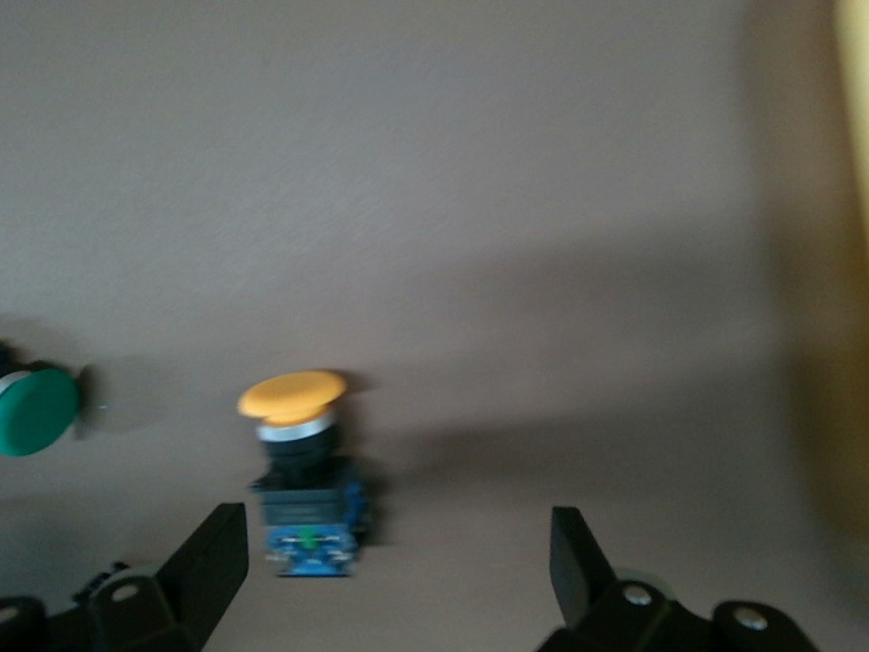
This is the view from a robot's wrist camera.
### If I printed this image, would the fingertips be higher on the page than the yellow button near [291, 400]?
No.

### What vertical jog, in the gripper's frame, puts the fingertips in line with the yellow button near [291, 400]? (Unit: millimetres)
You'd move 30 mm up.

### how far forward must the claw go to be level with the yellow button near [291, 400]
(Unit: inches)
About 1.3 in along the axis.

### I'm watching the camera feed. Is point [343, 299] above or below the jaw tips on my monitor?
Point [343, 299] appears above the jaw tips in the image.

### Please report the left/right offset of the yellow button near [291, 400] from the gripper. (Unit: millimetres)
Looks like 43 mm to the left.

